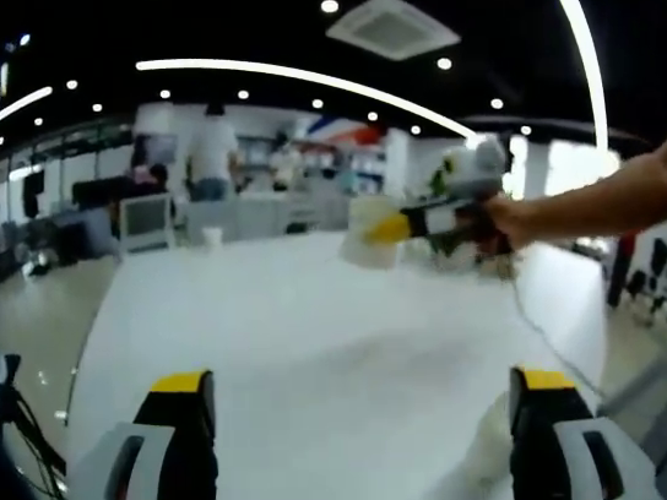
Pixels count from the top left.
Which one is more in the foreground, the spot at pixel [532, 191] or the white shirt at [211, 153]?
the white shirt at [211, 153]
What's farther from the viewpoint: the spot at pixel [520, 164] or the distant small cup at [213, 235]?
the spot at pixel [520, 164]
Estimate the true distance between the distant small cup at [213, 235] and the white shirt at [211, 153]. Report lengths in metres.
1.61 m
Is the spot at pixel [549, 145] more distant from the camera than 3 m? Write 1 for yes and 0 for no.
1
